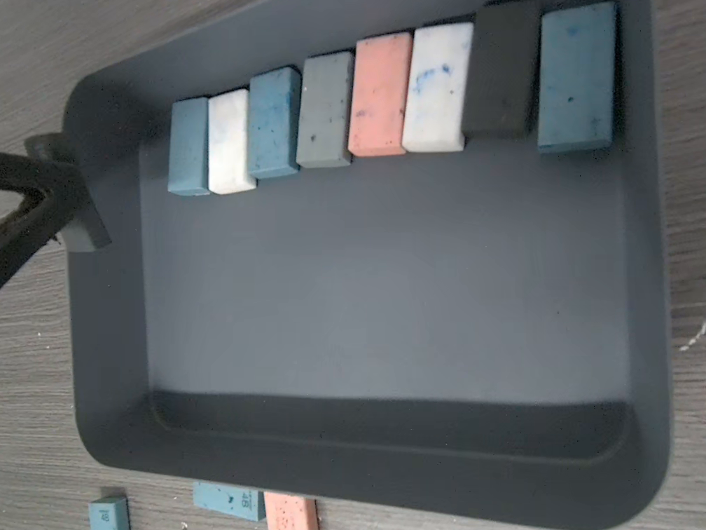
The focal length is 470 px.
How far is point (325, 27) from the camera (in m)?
0.201
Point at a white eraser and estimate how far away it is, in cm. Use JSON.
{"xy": [442, 45], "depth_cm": 18.8}
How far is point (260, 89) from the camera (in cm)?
22.8
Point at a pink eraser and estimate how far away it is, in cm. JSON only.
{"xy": [386, 51], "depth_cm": 19.9}
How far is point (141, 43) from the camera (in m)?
0.287
